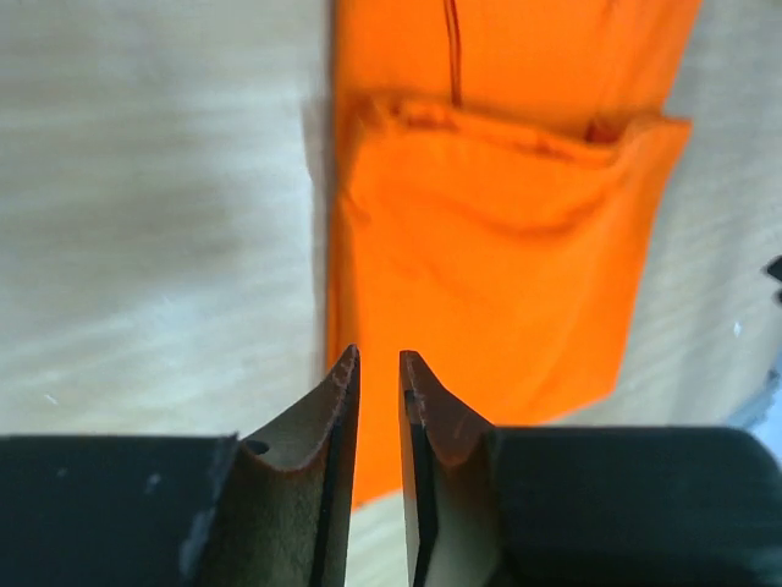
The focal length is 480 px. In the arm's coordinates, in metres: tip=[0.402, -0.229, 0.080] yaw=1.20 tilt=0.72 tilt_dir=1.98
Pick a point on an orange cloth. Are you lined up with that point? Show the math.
Orange cloth: pixel (508, 149)
Where the gripper would land if it went straight down: (297, 287)
Error right in the picture ≈ 0.089 m
Error up in the picture ≈ 0.054 m
Picture right, in the arm's axes = (cos(yaw), sin(yaw)) = (cos(1.20), sin(1.20)) = (0.362, 0.932)
Picture up, in the arm's axes = (-sin(yaw), cos(yaw)) = (-0.932, 0.362)
Move = error right × picture right + error up × picture up = 0.089 × (0.362, 0.932) + 0.054 × (-0.932, 0.362) = (-0.018, 0.102) m
Goal = tip + move = (0.402, -0.229) + (-0.018, 0.102) = (0.384, -0.127) m
Length of the move = √((-0.018)² + 0.102²) = 0.104 m
Lined up (within 0.02 m)? 0.104 ≥ 0.02, so no
